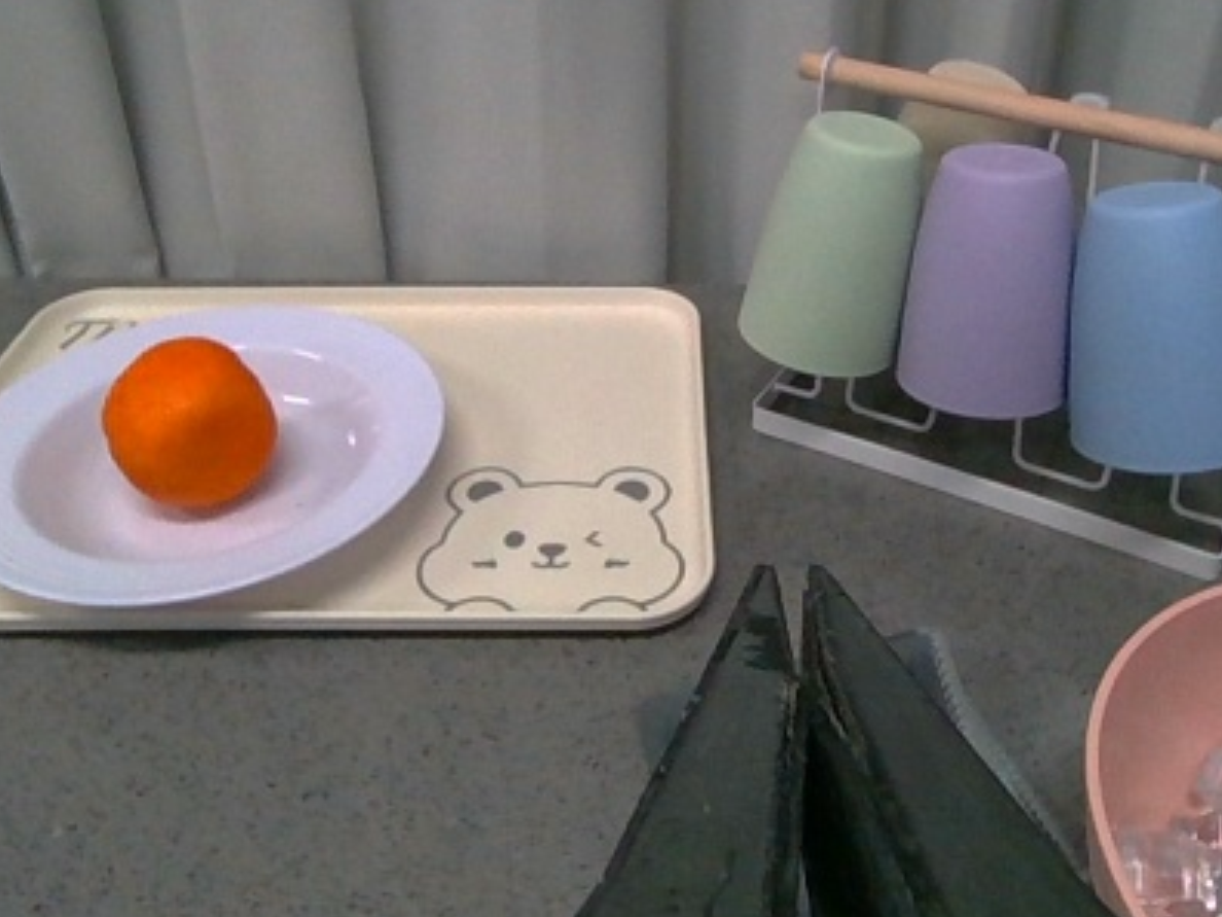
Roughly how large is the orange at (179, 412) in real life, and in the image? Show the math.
True size: about 7.5 cm
Endpoints: (137, 362), (244, 490)
Apparent size = sqrt((244 - 137)^2 + (490 - 362)^2) = 167 px
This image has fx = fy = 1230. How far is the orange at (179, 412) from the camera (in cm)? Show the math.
Depth = focal length * true size / apparent size = 1230 * 7.5 / 167 = 55.2 cm
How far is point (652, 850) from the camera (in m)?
0.069
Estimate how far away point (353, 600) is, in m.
0.527
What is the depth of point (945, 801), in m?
0.073
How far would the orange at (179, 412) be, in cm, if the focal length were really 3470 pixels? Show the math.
Depth = focal length * true size / apparent size = 3470 * 7.5 / 167 = 155.8 cm
